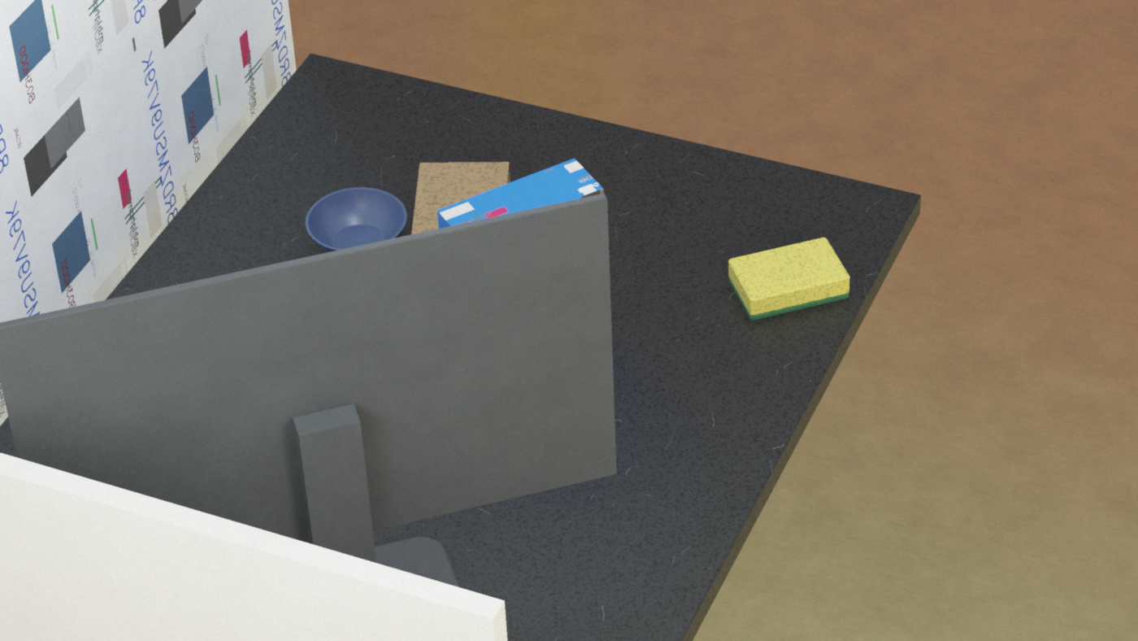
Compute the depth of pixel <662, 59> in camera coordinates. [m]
4.46 m
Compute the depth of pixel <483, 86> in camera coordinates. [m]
4.43 m
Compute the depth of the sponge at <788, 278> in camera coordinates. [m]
3.02 m
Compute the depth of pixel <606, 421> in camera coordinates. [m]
2.63 m
